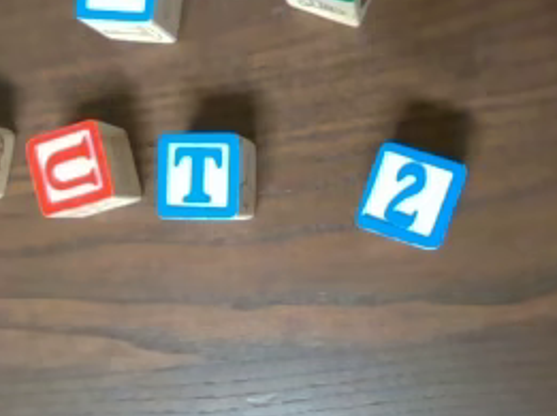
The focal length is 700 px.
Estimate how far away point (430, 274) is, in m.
0.263
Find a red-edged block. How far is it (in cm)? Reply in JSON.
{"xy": [84, 171], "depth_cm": 25.7}
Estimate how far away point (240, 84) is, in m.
0.271
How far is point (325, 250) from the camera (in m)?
0.271
